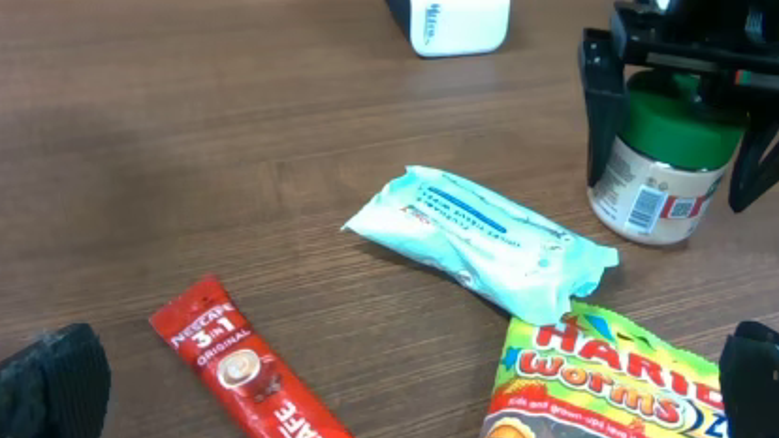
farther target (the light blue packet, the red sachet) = light blue packet
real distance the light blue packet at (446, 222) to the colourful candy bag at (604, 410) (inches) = 4.7
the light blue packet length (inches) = 4.7
